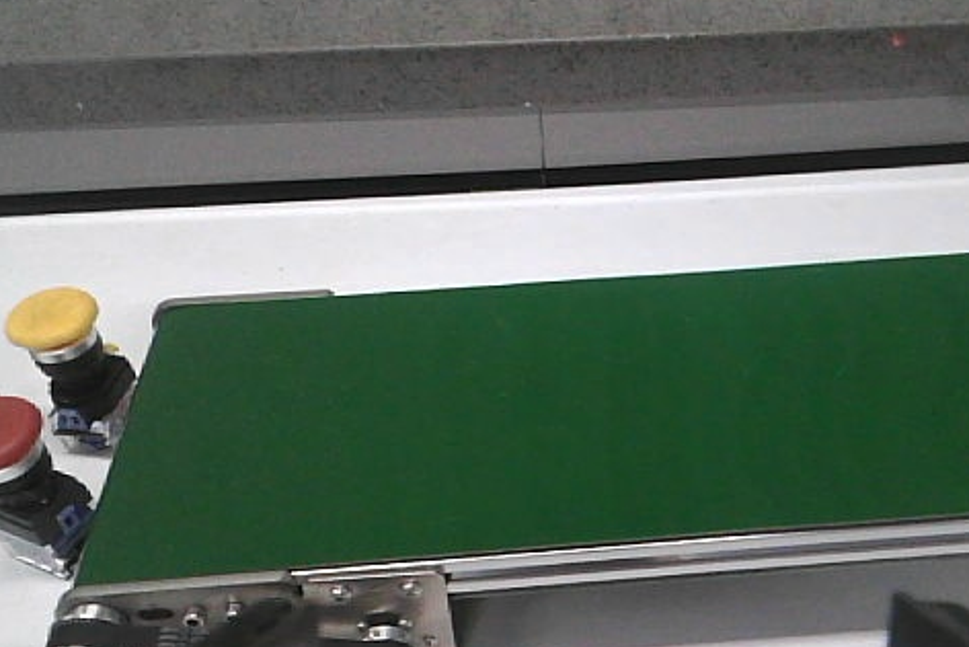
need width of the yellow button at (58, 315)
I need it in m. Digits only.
0.037
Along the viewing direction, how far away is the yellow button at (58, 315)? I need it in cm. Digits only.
44.2
